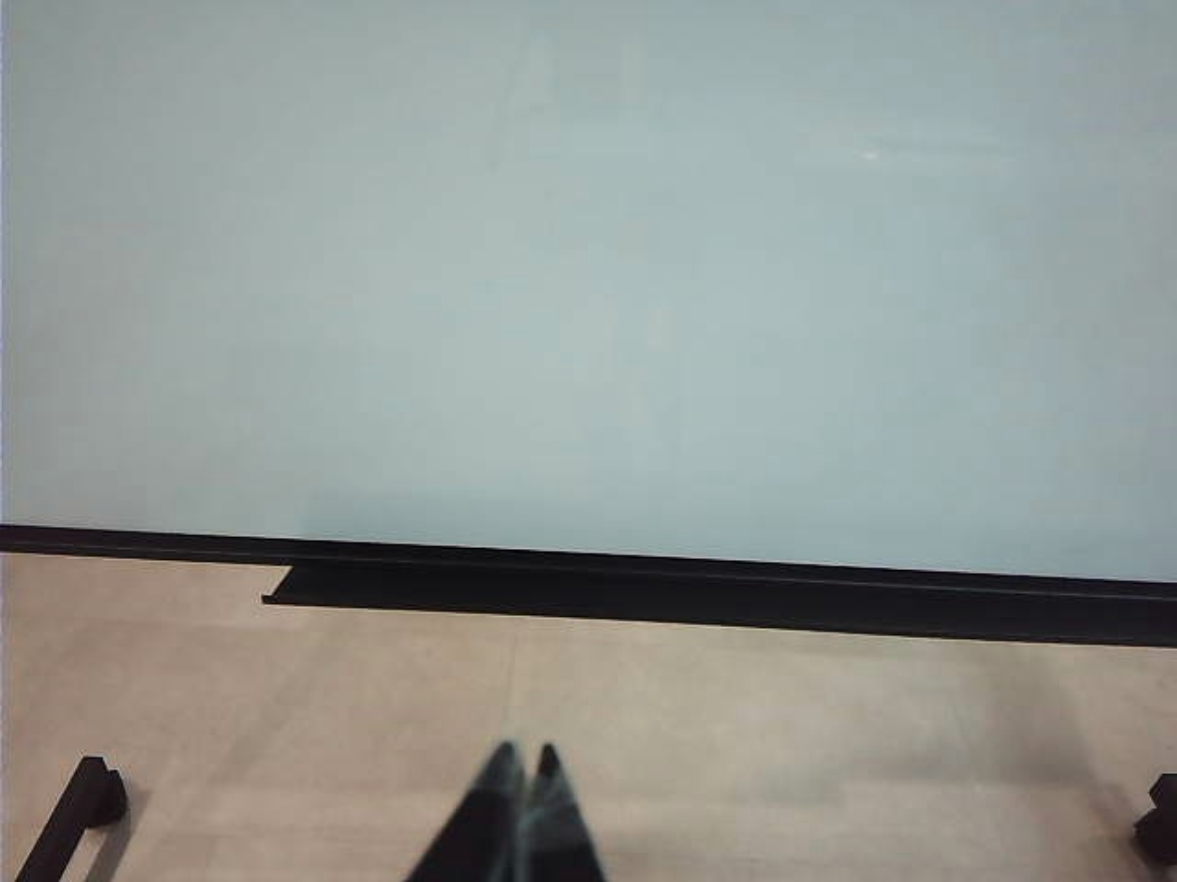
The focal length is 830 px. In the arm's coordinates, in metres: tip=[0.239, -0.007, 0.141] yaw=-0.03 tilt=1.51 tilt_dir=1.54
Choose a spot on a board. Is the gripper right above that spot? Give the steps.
Board: at (591, 278)
Spot straight below the gripper: below the picture
Error right in the picture ≈ -0.002 m
Error up in the picture ≈ 0.406 m
Picture right, in the arm's axes = (cos(yaw), sin(yaw)) = (cos(-0.03), sin(-0.03)) = (1.000, -0.030)
Picture up, in the arm's axes = (-sin(yaw), cos(yaw)) = (0.030, 1.000)
Move = error right × picture right + error up × picture up = -0.002 × (1.000, -0.030) + 0.406 × (0.030, 1.000) = (0.010, 0.406) m
Target = tip + move = (0.239, -0.007) + (0.010, 0.406) = (0.249, 0.399) m
Distance to move = √(0.010² + 0.406²) = 0.406 m
Lined up (within 0.02 m)? 0.406 ≥ 0.02, so no
